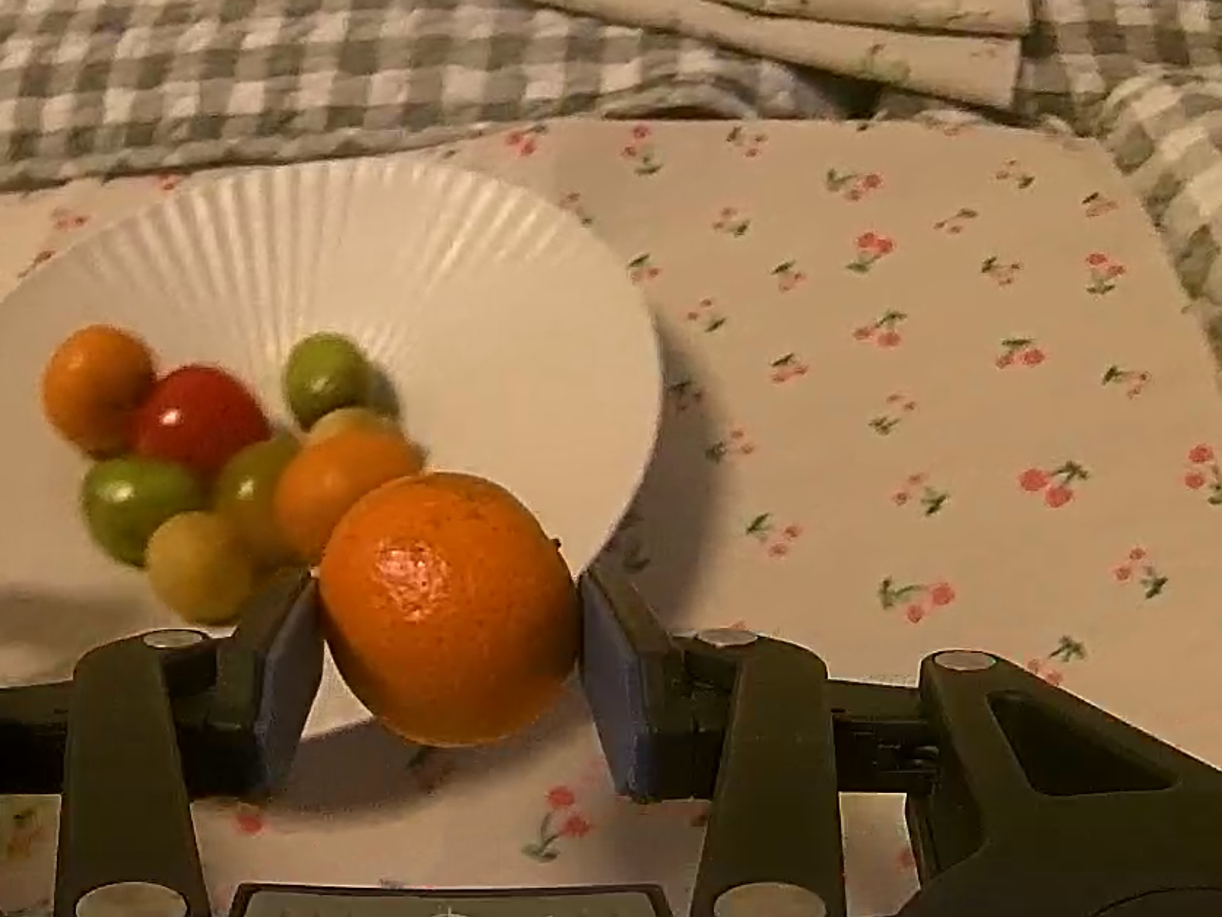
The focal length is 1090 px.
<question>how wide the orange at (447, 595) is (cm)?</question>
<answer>About 2.9 centimeters, judging by the image.</answer>
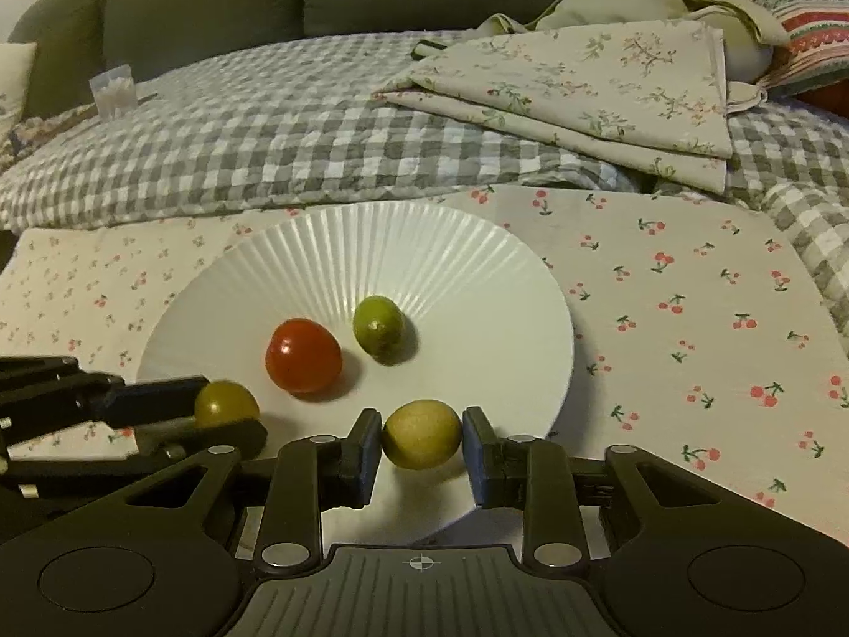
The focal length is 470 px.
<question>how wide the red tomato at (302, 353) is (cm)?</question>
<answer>About 3.8 centimeters, judging by the image.</answer>
